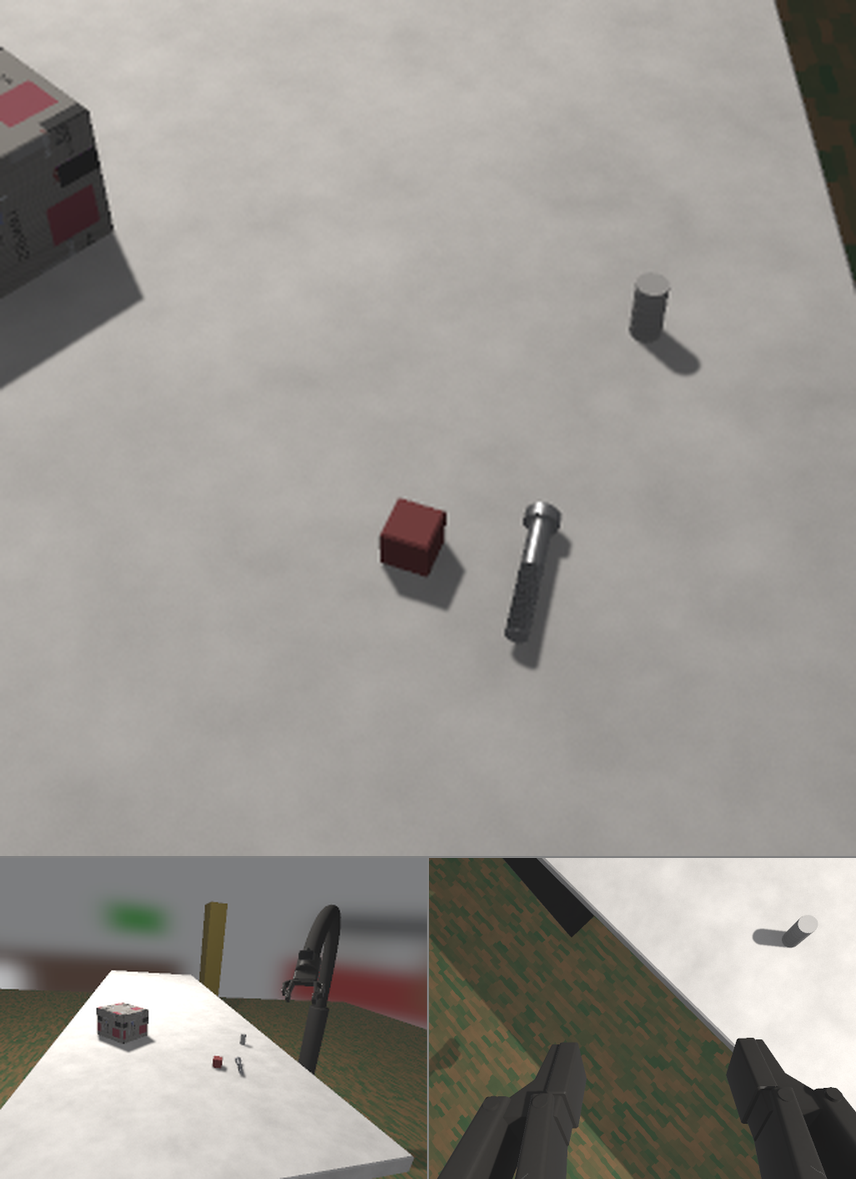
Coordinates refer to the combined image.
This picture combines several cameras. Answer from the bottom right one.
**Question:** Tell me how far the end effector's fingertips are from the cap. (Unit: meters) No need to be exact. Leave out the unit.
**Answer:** 0.18

